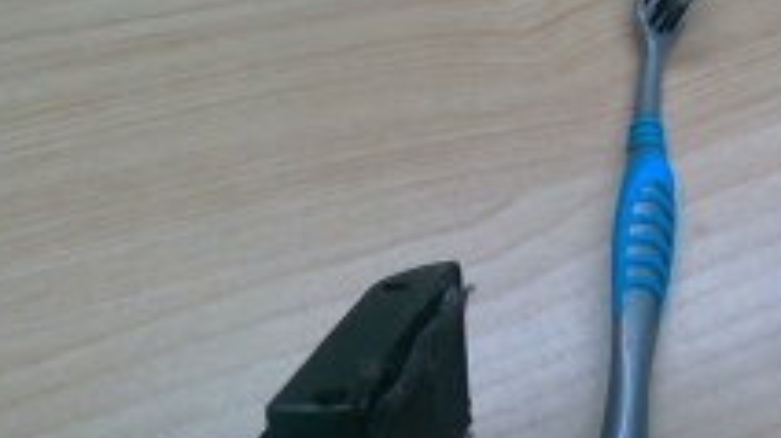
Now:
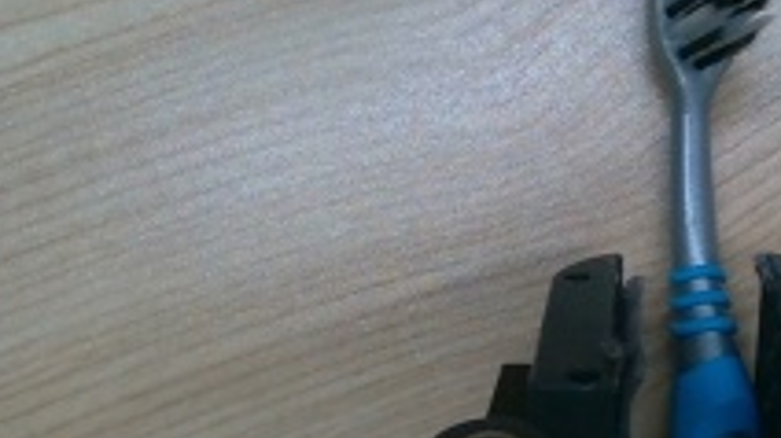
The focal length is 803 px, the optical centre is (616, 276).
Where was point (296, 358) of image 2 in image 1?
[384, 164]
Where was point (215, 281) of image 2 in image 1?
[344, 123]
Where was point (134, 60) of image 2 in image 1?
[325, 19]
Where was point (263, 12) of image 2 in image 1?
[403, 3]
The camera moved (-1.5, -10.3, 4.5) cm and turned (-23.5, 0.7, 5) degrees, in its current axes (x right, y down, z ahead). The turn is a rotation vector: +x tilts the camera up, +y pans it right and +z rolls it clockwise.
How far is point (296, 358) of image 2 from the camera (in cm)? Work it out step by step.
Match in image 1: (384, 164)
Lens distortion: small
Corrected for the turn = (384, 164) rotated by (23.5, -0.7, -5) degrees = (310, -189)
Shift in y = -189 − 358 = -547 px
Pixels from centre = -189 − 276 = -465 px
Depth = (focal length × move down − pixels from centre × move ahead) / shift = (803 × (-10.3) − (-465) × 4.5) / (-547) = (-8270.9 − (-2092.5)) / (-547) = -6178.4 / (-547) = 11.3 cm
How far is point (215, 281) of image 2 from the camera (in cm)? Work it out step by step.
Match in image 1: (344, 123)
Lens distortion: small
Corrected for the turn = (344, 123) rotated by (23.5, -0.7, -5) degrees = (252, -240)
Shift in y = -240 − 281 = -521 px
Pixels from centre = -240 − 276 = -516 px
Depth = (focal length × move down − pixels from centre × move ahead) / shift = (803 × (-10.3) − (-516) × 4.5) / (-521) = (-8270.9 − (-2322)) / (-521) = -5948.9 / (-521) = 11.4 cm
